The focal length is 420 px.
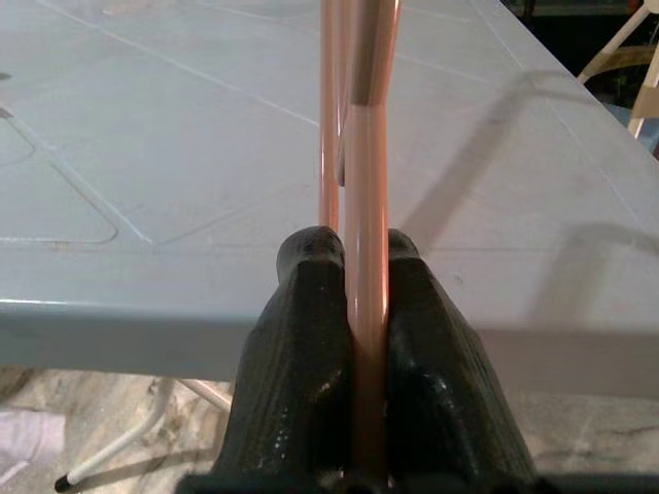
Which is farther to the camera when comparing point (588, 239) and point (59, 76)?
point (59, 76)

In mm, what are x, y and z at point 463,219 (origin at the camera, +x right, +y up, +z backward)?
(53, 9, -164)

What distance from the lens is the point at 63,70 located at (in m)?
0.281

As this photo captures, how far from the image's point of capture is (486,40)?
318 millimetres

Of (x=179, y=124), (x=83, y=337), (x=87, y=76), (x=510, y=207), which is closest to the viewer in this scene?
(x=83, y=337)

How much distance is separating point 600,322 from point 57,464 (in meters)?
1.004

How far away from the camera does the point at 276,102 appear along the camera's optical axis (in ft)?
0.776

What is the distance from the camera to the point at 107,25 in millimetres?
355

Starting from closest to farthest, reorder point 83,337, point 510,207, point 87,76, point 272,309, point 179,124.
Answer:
1. point 272,309
2. point 83,337
3. point 510,207
4. point 179,124
5. point 87,76

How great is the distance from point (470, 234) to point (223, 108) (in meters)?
0.153

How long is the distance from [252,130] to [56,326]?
0.410 feet

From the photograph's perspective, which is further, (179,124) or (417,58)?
(417,58)

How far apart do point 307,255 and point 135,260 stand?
0.319 feet

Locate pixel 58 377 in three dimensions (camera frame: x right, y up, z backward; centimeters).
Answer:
(-62.0, -30.4, -95.5)

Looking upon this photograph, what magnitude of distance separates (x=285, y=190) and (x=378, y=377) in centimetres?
12.1

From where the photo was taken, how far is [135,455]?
818 mm

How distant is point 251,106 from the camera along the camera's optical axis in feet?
0.765

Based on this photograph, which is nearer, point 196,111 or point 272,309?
point 272,309

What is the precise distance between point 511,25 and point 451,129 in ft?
0.639

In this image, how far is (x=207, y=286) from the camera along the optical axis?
137mm

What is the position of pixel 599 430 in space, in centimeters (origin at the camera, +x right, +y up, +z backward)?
(53.3, -36.9, -82.6)

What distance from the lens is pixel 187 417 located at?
869mm

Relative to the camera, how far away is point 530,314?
13.4cm
